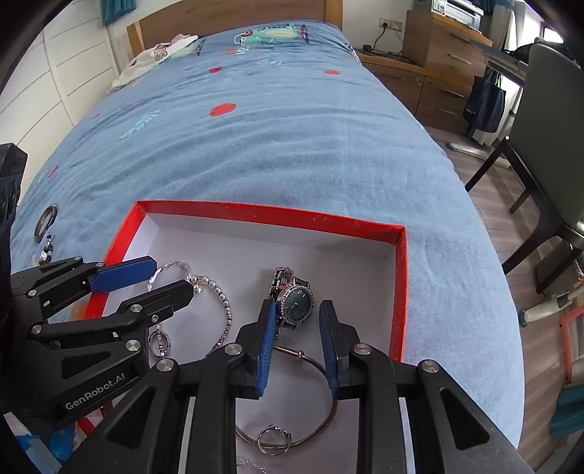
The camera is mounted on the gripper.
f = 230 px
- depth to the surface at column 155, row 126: 298 mm
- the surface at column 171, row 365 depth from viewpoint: 63 mm
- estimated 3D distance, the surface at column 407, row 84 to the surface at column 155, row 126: 1388 mm
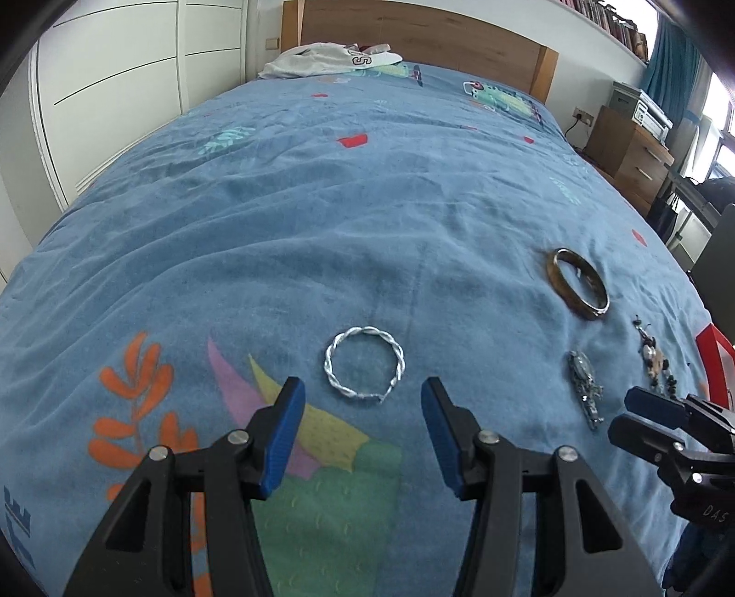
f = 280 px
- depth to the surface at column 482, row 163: 316 mm
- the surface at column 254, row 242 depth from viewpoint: 177 mm
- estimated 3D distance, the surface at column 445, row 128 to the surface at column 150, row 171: 478 mm
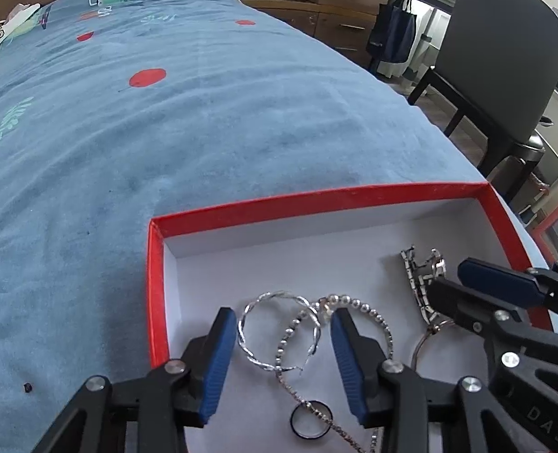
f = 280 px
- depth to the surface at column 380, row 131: 227 mm
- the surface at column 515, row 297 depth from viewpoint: 103 mm
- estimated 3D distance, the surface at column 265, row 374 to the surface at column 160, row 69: 326 mm
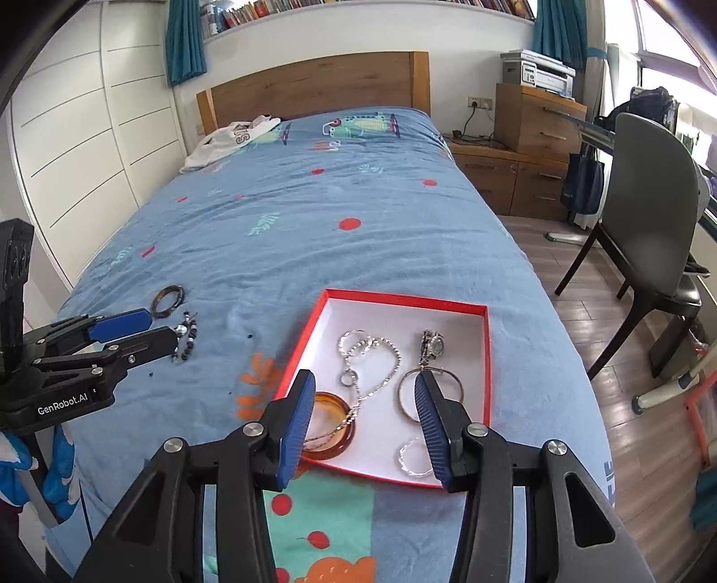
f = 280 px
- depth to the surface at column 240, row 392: 291 mm
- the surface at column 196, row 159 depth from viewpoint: 1201 mm
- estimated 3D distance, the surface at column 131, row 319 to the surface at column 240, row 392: 162 mm
